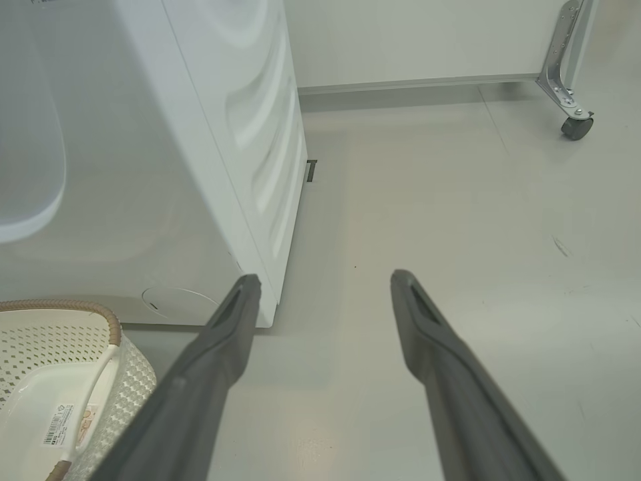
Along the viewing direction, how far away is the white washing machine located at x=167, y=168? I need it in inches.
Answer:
10.2 in.
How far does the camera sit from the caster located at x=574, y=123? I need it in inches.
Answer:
27.2 in.
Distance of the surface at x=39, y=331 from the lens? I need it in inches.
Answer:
17.0 in.
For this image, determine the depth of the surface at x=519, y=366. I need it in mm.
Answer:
415 mm.
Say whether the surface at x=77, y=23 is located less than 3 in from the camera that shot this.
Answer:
Nope.
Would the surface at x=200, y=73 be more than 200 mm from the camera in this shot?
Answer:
Yep.
